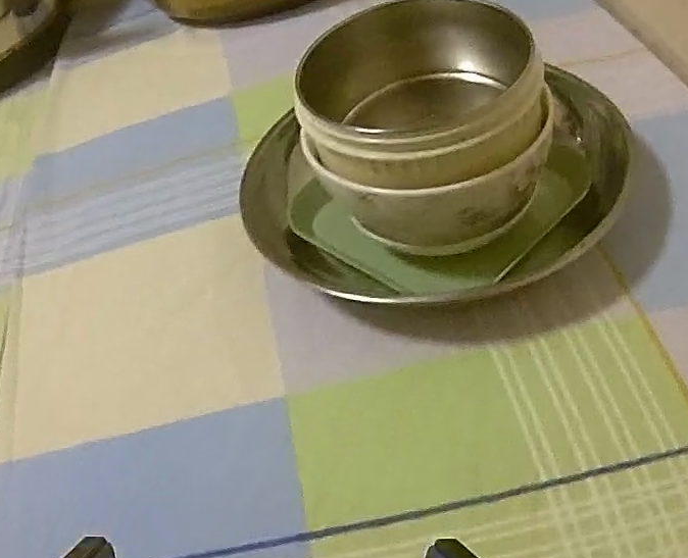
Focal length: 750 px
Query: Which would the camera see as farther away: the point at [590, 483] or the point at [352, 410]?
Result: point at [352, 410]
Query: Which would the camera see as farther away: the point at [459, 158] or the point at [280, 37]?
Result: point at [280, 37]
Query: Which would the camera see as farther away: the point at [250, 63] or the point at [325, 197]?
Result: point at [250, 63]
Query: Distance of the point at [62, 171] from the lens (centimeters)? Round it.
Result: 56
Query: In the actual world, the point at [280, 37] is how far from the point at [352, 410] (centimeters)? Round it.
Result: 39
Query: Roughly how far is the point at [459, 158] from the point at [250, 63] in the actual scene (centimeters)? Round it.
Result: 33
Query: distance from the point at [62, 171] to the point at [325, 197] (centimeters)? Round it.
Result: 24
